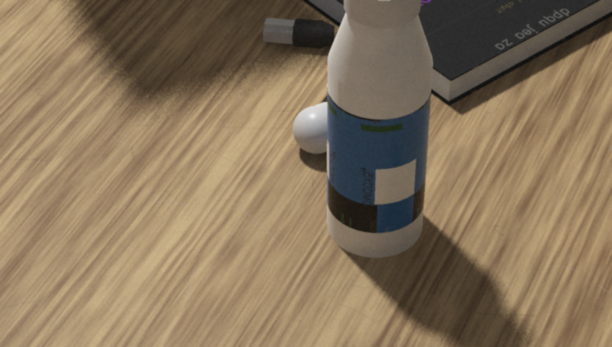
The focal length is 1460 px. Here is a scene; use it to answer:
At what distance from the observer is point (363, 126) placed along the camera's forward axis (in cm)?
58.5

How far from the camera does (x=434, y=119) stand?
702 mm

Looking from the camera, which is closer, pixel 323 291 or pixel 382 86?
pixel 382 86

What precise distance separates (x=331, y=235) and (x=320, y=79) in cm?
11.1

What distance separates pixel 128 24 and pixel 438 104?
0.171 metres

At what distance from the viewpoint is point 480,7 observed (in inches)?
29.19

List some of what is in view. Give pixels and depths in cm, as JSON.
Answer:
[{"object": "plug", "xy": [299, 32], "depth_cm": 73.7}]

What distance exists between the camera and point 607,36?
75.0cm

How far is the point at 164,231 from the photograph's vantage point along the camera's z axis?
646 mm

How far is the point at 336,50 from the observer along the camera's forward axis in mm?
578

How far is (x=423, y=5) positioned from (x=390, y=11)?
0.193m

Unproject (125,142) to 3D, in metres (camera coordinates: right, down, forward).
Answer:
(-0.085, -0.015, 0.691)

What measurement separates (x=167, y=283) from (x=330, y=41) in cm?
17.7

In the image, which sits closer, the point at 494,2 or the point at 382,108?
the point at 382,108

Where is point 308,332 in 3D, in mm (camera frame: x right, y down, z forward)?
(1, 66, 602)

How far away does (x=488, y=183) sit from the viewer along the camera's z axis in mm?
668

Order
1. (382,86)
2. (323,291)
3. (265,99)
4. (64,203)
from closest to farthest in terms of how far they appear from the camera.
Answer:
(382,86) < (323,291) < (64,203) < (265,99)

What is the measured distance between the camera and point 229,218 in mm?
652
